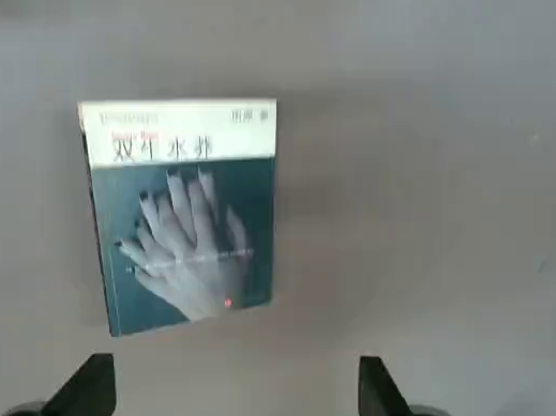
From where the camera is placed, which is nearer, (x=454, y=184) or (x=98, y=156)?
(x=98, y=156)

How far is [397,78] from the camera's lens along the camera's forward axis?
16.34 inches

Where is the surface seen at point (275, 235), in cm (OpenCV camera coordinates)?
(-0.3, 2.9, 43.4)

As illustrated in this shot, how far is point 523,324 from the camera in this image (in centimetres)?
56.6

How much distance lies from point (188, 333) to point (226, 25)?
1.013ft

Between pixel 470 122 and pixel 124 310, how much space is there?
0.399 meters

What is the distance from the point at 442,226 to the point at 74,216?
39.2 cm

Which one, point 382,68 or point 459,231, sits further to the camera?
point 459,231

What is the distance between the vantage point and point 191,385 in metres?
0.462

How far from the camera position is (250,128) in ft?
1.236

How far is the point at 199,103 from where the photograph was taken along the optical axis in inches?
13.91

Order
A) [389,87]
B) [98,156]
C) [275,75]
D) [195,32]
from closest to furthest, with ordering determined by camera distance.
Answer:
[98,156] → [195,32] → [275,75] → [389,87]

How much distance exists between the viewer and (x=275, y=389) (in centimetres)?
49.3

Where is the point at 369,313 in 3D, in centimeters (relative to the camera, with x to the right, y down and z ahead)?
(10.8, 12.7, 49.5)

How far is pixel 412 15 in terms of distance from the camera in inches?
15.75

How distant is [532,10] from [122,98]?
0.407 m

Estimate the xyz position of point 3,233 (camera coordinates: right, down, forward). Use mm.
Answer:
(-248, 23, 362)

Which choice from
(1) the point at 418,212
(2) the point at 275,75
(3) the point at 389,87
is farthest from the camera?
(1) the point at 418,212

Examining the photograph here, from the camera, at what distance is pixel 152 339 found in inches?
17.06

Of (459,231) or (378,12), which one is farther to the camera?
(459,231)

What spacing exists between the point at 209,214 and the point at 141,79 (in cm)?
13.2

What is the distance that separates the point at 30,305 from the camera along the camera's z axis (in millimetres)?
387
